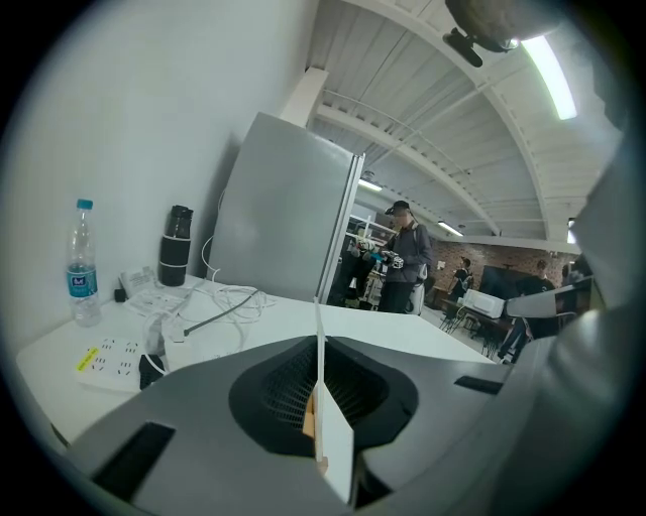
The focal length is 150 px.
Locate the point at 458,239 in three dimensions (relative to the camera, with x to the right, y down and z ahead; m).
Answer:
(4.353, -0.617, 3.970)

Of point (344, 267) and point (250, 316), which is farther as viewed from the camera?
point (344, 267)

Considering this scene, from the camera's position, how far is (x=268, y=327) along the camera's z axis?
37.4 centimetres

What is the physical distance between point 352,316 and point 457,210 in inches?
180.22

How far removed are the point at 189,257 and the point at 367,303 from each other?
2600 millimetres

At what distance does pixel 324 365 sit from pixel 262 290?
0.590 meters

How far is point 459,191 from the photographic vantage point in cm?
233.0

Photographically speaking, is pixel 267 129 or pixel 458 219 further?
pixel 458 219

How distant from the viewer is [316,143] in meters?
0.591

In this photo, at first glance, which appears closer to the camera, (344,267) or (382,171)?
(344,267)

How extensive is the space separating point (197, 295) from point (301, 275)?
412mm

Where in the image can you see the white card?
(334, 444)

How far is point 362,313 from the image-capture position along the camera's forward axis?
64.1 centimetres

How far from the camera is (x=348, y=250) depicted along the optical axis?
2248 millimetres

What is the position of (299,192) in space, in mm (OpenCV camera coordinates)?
(-103, -276, 608)

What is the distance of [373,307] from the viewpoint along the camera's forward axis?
2.639 m

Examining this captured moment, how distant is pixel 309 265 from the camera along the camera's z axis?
2.240 feet

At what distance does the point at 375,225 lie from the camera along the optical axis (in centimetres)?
351.7
